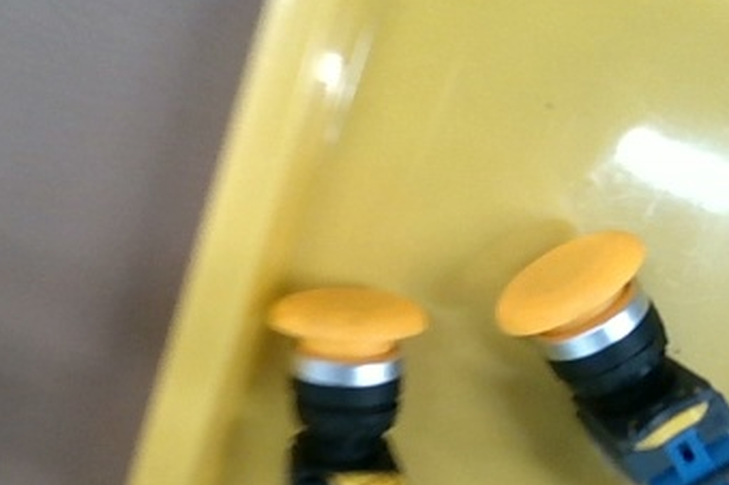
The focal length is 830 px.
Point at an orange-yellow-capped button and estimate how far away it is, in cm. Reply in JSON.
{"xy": [344, 325], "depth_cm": 20.2}
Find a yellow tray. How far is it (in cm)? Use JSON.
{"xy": [530, 41], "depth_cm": 21.0}
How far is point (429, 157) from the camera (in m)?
0.219
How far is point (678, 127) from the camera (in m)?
0.216
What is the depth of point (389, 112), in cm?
21.6
